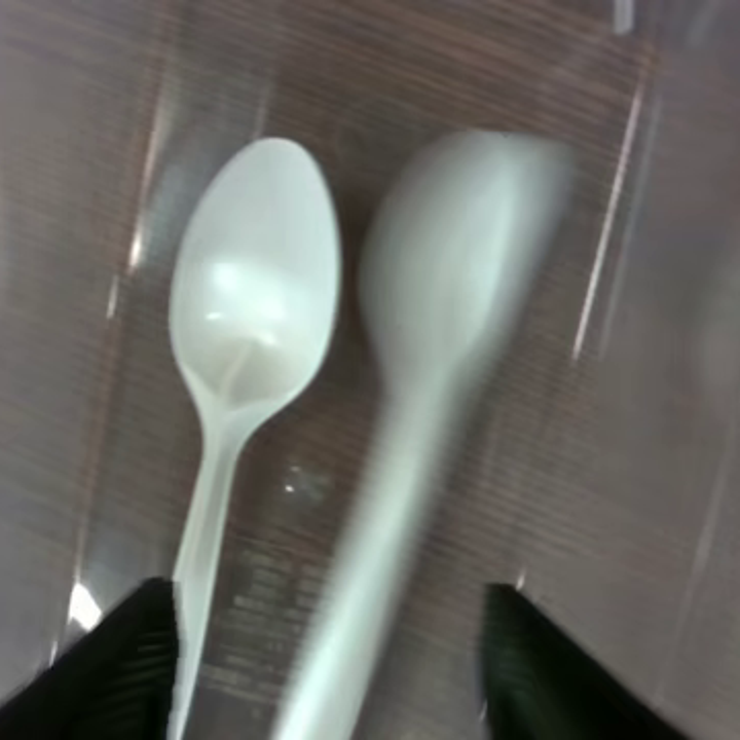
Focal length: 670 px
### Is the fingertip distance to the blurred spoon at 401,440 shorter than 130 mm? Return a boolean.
True

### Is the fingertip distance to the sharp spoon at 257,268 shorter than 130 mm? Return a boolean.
True

